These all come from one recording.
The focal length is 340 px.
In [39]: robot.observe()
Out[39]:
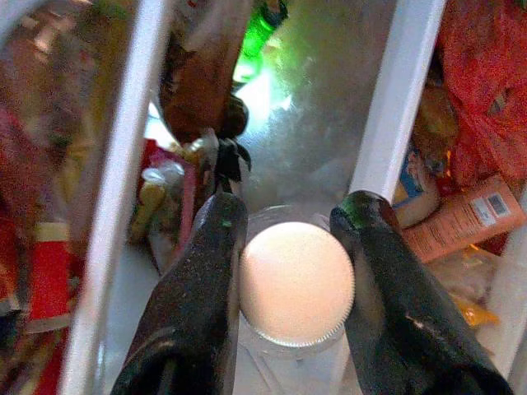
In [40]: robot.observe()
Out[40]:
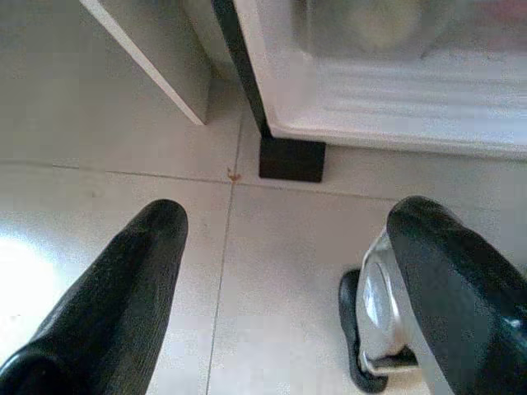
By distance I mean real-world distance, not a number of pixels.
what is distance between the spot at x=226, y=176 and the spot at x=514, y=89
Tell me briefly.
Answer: 455 mm
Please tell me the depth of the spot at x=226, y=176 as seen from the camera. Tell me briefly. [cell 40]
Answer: Maybe 599 mm.
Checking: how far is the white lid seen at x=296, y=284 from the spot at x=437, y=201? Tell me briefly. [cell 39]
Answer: Approximately 309 mm.
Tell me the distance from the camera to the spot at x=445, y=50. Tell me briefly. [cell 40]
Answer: Around 455 mm.
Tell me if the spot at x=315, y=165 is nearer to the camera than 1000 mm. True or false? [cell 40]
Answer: true
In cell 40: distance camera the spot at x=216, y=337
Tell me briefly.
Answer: Approximately 565 mm.
